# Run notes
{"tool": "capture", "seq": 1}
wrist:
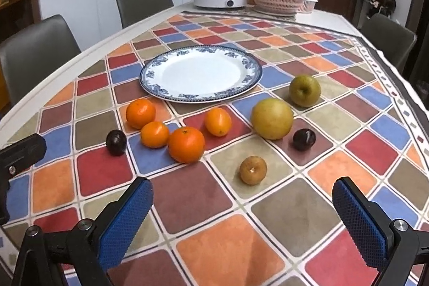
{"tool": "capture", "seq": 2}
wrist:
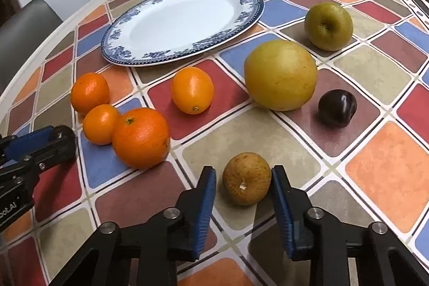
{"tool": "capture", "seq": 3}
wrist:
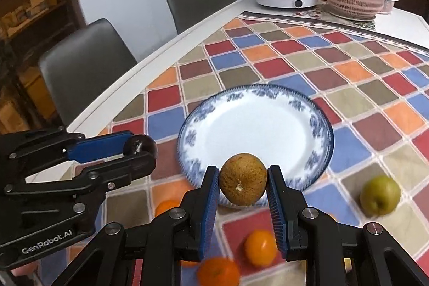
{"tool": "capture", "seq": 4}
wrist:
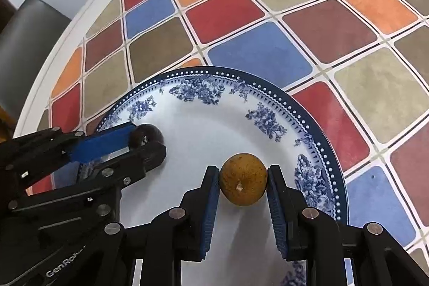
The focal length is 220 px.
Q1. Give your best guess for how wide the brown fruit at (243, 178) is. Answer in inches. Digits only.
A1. 1.0

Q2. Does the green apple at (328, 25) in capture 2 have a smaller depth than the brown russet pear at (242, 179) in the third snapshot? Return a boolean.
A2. false

